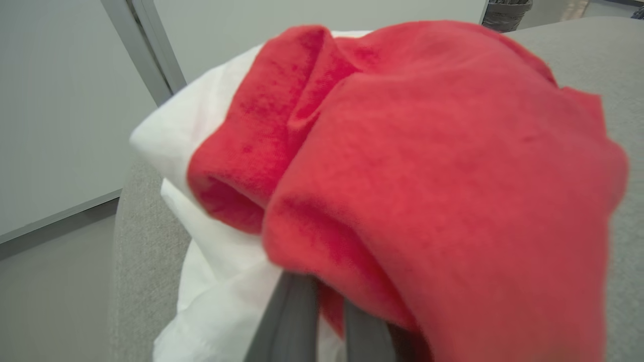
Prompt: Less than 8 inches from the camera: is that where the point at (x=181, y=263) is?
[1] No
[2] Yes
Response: [2] Yes

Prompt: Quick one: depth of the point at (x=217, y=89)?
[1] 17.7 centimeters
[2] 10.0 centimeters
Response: [2] 10.0 centimeters

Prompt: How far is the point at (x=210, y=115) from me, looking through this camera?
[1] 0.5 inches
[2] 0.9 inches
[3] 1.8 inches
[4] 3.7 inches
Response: [4] 3.7 inches

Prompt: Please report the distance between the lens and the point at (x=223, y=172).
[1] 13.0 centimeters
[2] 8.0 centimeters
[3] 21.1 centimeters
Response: [2] 8.0 centimeters

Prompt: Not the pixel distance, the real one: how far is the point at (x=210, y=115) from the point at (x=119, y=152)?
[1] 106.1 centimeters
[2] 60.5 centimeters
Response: [2] 60.5 centimeters

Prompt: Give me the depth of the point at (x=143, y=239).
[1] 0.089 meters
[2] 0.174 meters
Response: [2] 0.174 meters

